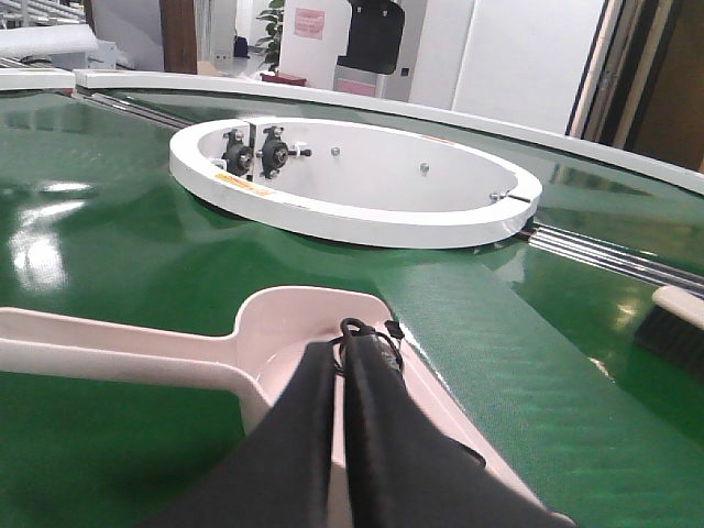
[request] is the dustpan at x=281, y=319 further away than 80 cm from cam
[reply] no
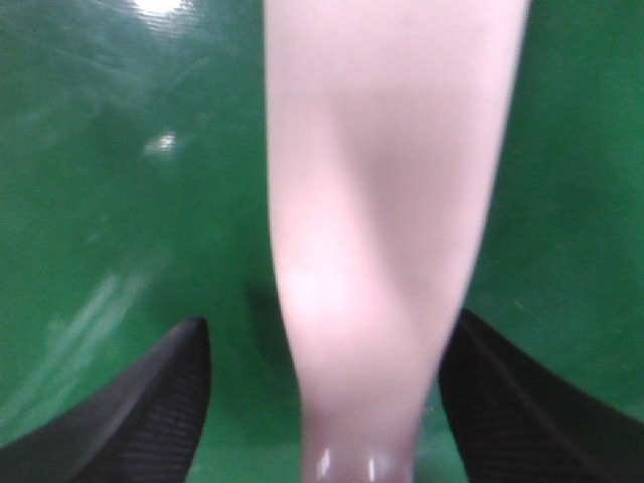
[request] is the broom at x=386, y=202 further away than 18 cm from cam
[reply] no
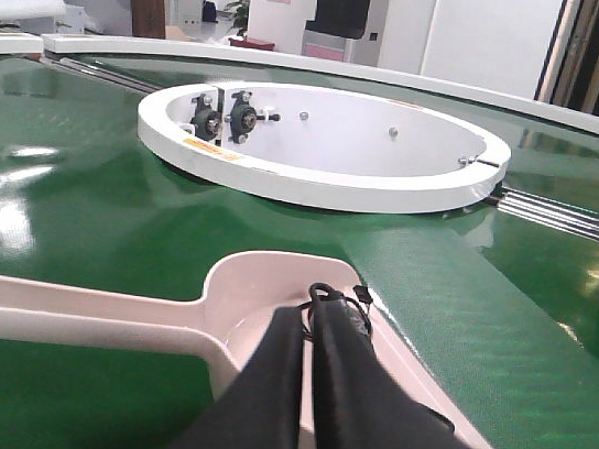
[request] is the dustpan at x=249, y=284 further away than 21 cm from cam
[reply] yes
